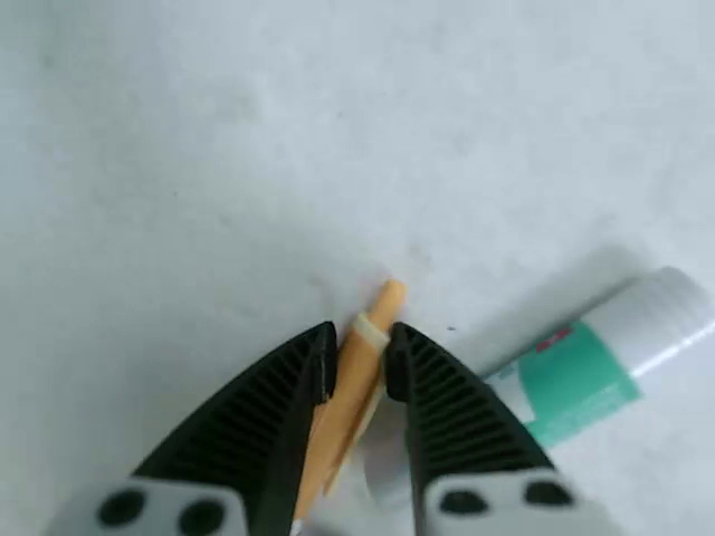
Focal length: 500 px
Operator: pixel 508,417 further from lens than the orange pencil seen at 385,299
Robot: No
Operator: How far off is the glue stick seen at 587,363 from whoever took this picture? Tell me briefly.
Robot: That's 12.6cm.
Operator: Let me know the depth of pixel 503,173. Tell me briefly.
Robot: Approximately 13.8cm.
Operator: Please tell me the depth of pixel 682,275 as seen from the camera. Tell me briefly.
Robot: 12.7cm, roughly.
Operator: How far off is pixel 639,495 from whoever took this picture? Tell me briefly.
Robot: It's 15.5cm away.
Operator: How much distance separates the camera from pixel 507,308? Tell me briefly.
Robot: Approximately 14.4cm.
Operator: Is pixel 513,102 less than 7cm from the camera?
Robot: No
